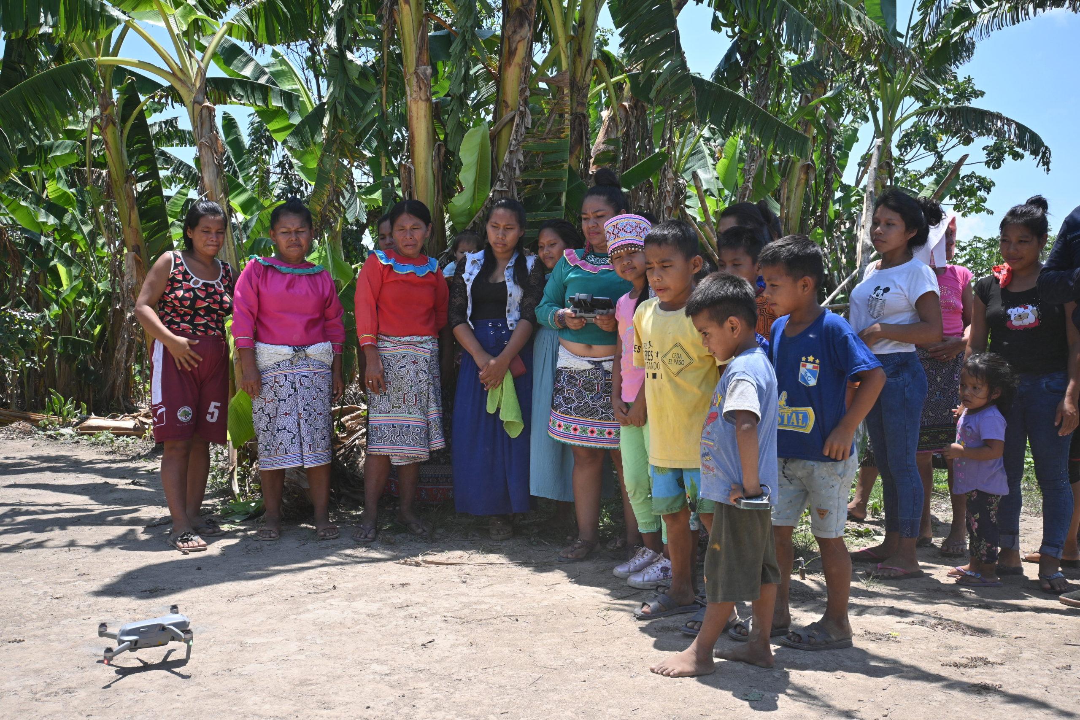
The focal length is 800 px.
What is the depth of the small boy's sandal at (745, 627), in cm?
294.1
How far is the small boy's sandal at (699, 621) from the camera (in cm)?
299.6
